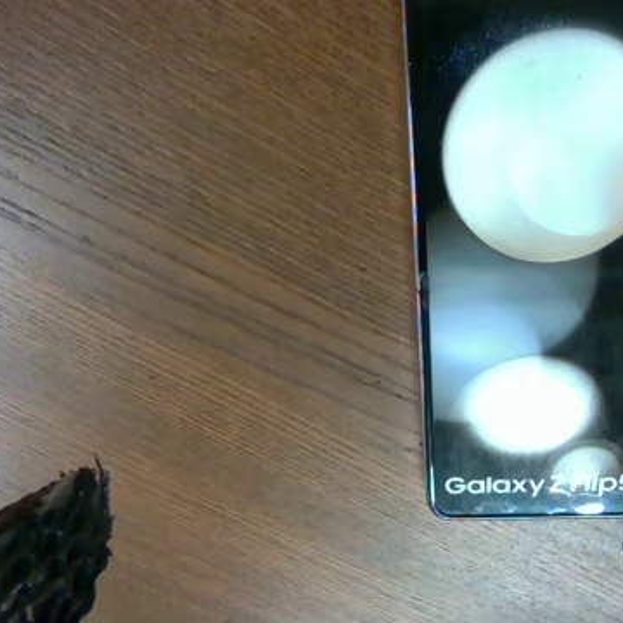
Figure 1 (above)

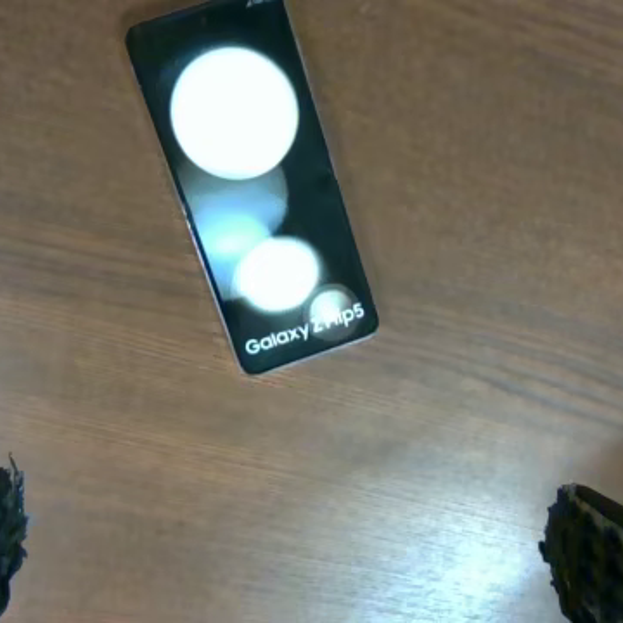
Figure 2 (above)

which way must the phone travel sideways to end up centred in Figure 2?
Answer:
right
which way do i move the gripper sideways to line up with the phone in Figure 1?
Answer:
right
